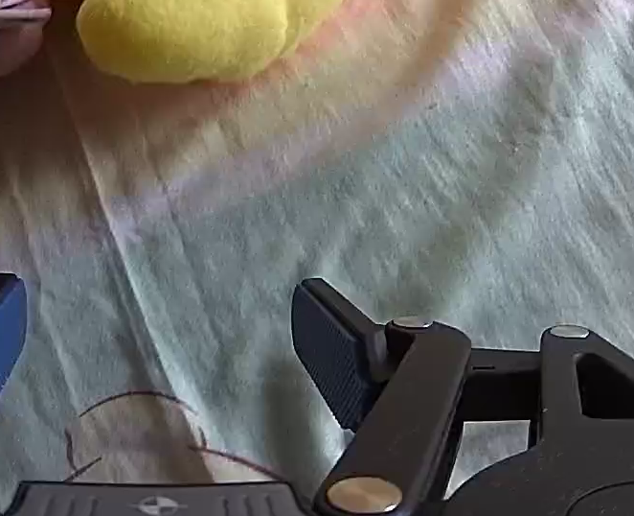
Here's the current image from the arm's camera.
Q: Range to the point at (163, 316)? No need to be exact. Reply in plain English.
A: The camera is 20 cm from the point at (163, 316).
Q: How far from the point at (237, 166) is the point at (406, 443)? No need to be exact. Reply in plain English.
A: About 16 cm, straight-line.
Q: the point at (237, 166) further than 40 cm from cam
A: no
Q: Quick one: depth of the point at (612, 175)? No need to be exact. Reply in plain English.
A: It's about 22 cm away.
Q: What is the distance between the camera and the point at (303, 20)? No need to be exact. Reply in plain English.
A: Close to 20 cm.
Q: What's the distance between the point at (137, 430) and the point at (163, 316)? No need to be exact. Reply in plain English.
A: Roughly 3 cm.
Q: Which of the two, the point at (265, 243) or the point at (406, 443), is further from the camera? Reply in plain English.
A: the point at (265, 243)
